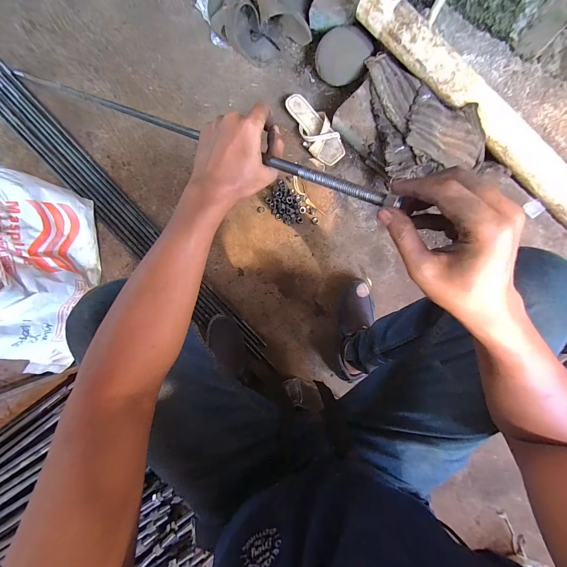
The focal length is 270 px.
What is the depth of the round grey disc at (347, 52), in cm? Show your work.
Opposite edges: (342, 25), (342, 86)
Physical size ≈ 18.0 cm
Apparent size = 86 - 25 = 61 px
Depth = focal length · physical size / apparent size = 270 · 18.0 / 61 = 79.7 cm
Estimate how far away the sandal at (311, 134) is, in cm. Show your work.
Opposite edges: (290, 95), (337, 163)
Physical size ≈ 24.6 cm
Apparent size = √((337 - 290)² + (163 - 95)²) = 83 px
Depth = focal length · physical size / apparent size = 270 · 24.6 / 83 = 80.0 cm
